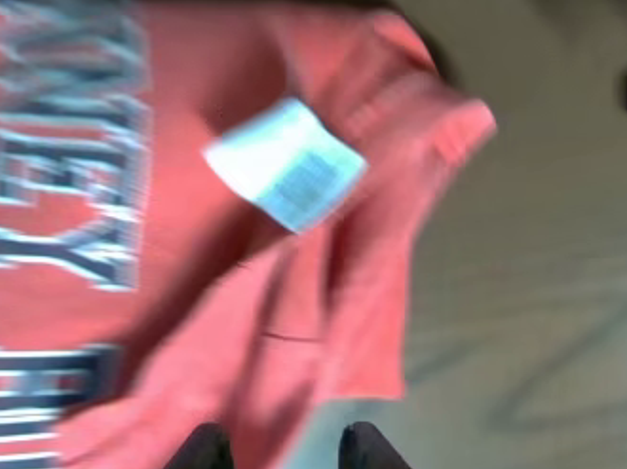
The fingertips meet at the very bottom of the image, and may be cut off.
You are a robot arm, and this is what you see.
Looking down the gripper's axis, the fingertips are behind the white tag by 11cm.
